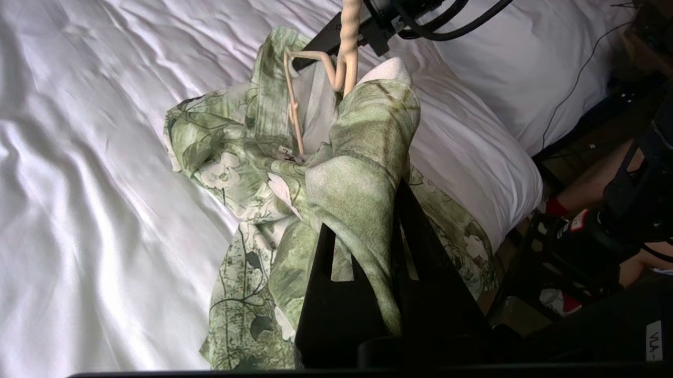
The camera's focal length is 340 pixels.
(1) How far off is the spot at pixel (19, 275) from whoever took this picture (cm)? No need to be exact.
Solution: That's 27 centimetres.
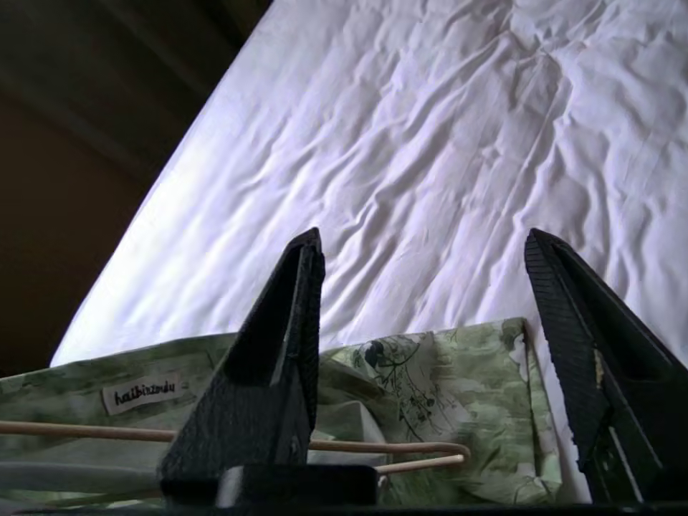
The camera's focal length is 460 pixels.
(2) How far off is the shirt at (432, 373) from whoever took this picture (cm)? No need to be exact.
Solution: That's 46 centimetres.
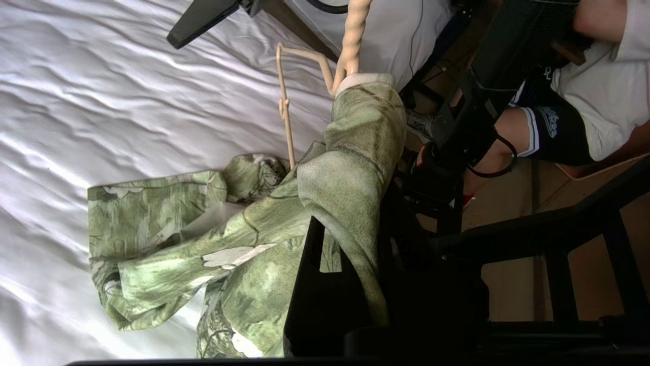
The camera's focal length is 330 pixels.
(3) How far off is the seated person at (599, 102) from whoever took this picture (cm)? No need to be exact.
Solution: That's 105 centimetres.
